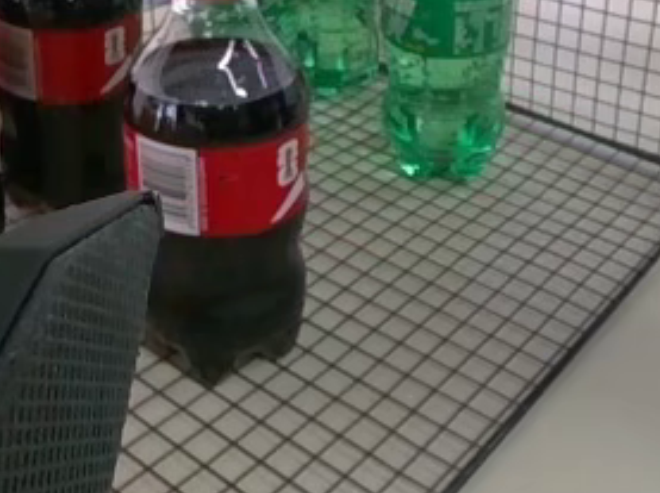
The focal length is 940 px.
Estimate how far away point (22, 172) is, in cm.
36.7
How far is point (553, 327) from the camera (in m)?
0.356
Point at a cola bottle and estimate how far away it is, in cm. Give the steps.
Location: (218, 89)
Edges: (127, 153), (306, 153)
Span in pixels = 306 - 127 = 179 px
Real span ~ 5.5 cm
Depth = focal length * real span / span in pixels = 940 * 5.5 / 179 = 28.9 cm
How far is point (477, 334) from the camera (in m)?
0.350
